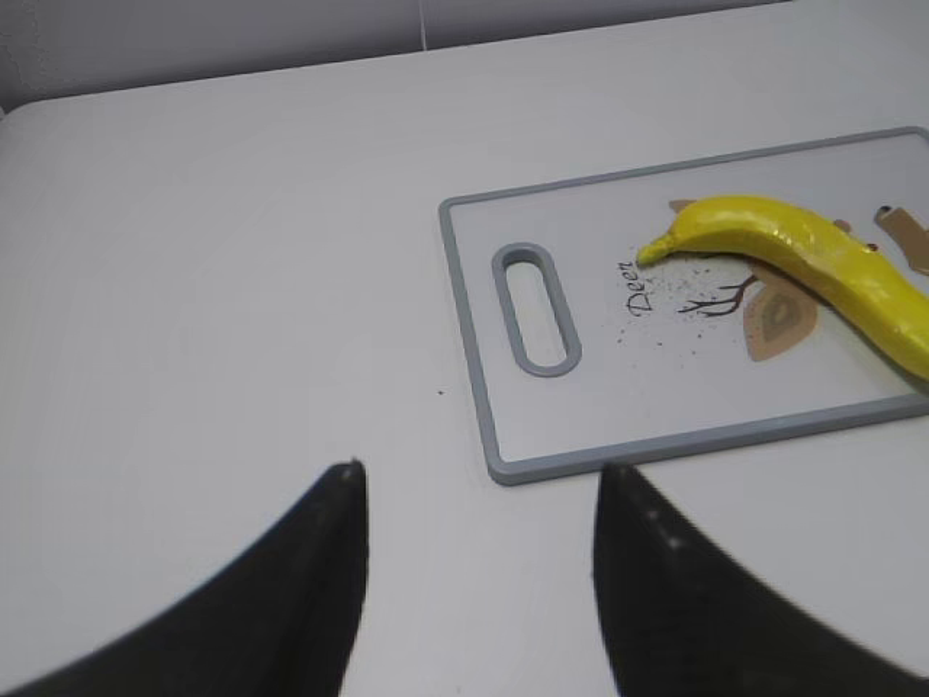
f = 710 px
With the banana as the reference, is the grey handle to its left or right in the image?
=> Left.
To place the banana at the board @ (694, 355), would a person move it down or up in the picture?
=> Down.
Which horizontal side of the robot's hand does the board @ (694, 355) occupy in the photo?
=> Right.
